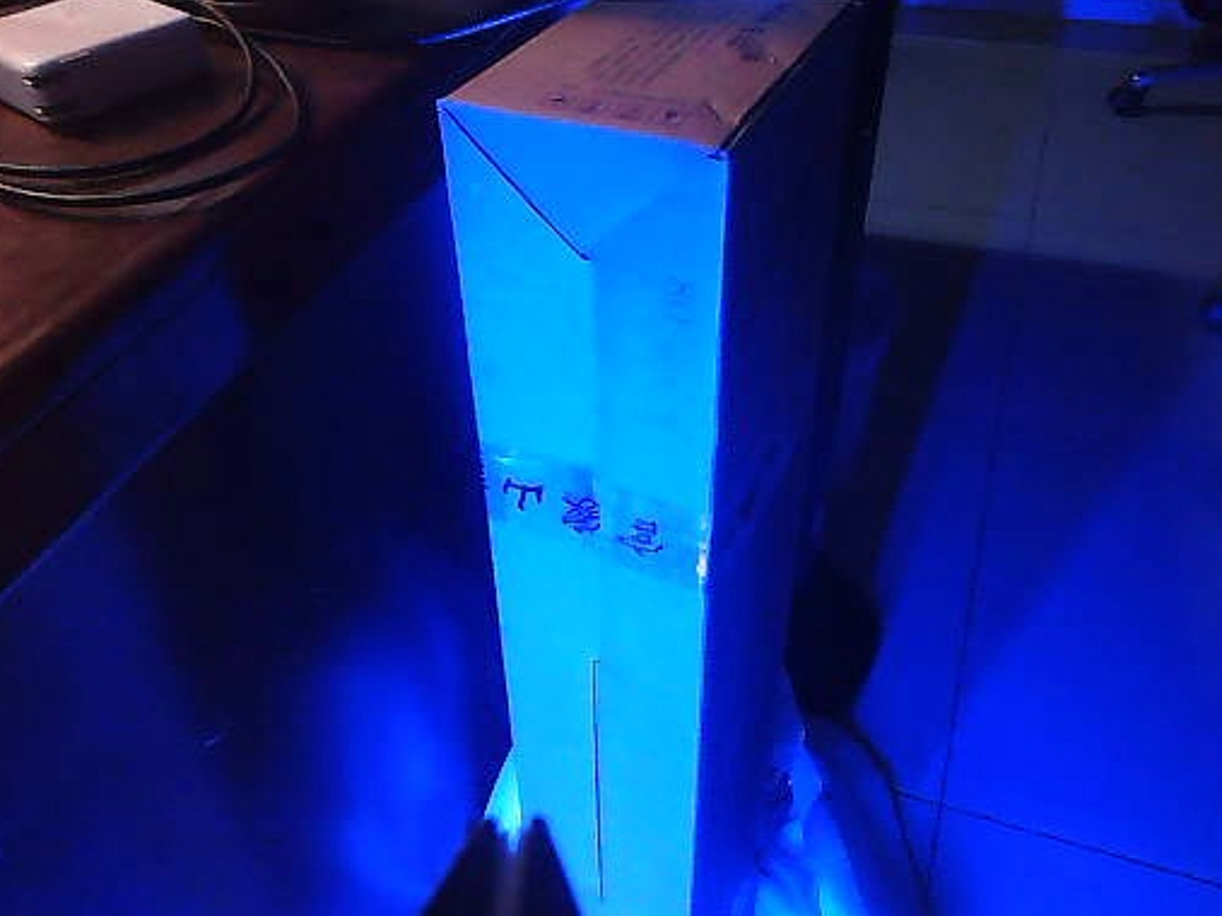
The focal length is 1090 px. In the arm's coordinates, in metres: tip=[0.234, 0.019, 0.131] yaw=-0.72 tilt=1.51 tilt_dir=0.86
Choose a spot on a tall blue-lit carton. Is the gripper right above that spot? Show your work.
Tall blue-lit carton: at (637, 442)
Spot straight below the gripper: below the image
Gap right in the image ≈ 0.002 m
Gap up in the image ≈ 0.305 m
Image right, in the arm's axes = (cos(yaw), sin(yaw)) = (cos(-0.72), sin(-0.72)) = (0.752, -0.659)
Image up, in the arm's axes = (-sin(yaw), cos(yaw)) = (0.659, 0.752)
Move = gap right * image right + gap up * image up = 0.002 * (0.752, -0.659) + 0.305 * (0.659, 0.752) = (0.202, 0.228) m
New position = tip + move = (0.234, 0.019) + (0.202, 0.228) = (0.436, 0.247) m
Length of the move = sqrt(0.202^2 + 0.228^2) = 0.305 m
Lined up (within 0.02 m)? 0.305 >= 0.02, so no
